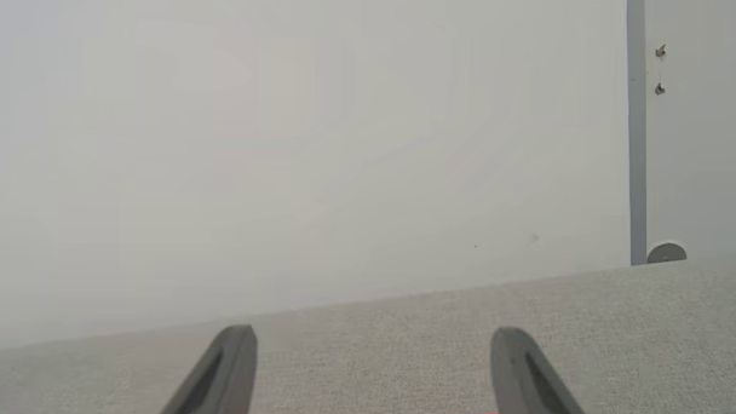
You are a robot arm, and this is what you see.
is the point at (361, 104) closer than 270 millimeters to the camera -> no
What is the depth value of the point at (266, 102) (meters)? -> Maybe 0.633 meters.
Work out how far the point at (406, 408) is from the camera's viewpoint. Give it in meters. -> Roughly 0.318 meters from the viewpoint.
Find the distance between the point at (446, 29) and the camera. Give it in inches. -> 23.3 inches.
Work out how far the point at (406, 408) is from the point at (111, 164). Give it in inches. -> They're about 19.4 inches apart.
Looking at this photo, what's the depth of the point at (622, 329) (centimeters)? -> The camera is 35.4 centimeters from the point at (622, 329).
